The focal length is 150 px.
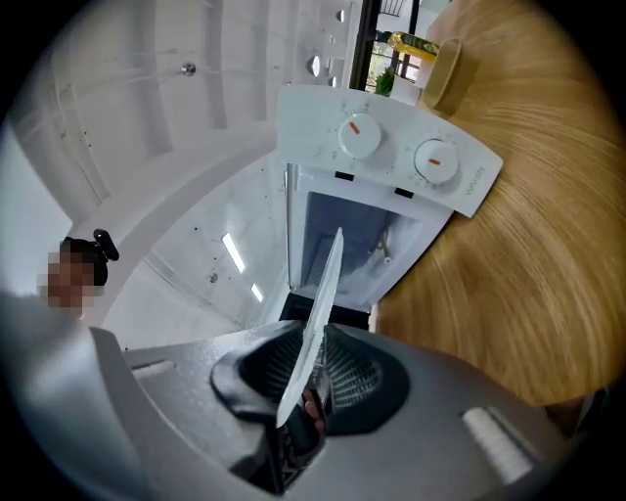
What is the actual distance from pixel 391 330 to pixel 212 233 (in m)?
3.820

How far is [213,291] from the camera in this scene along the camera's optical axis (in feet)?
11.048

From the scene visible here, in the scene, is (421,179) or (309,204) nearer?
(421,179)

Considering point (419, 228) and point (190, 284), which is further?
point (190, 284)

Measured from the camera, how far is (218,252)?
337.1cm

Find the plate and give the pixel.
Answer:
[322, 293]

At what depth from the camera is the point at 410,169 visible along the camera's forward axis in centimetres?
11.4

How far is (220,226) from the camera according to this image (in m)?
3.261

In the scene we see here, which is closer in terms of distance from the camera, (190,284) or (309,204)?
(309,204)

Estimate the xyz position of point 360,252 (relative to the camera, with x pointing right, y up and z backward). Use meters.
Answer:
(0.173, -0.013, -0.529)

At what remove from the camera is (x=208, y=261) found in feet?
10.176

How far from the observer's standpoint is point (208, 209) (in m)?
2.821

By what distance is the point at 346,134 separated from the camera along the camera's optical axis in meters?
0.107

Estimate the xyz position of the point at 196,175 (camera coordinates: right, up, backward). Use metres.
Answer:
(-1.040, 0.655, -1.022)

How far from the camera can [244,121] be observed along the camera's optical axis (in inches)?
101.10

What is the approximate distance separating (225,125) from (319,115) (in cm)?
372.1

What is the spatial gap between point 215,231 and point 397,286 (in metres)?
3.850

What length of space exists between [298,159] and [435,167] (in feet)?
0.449
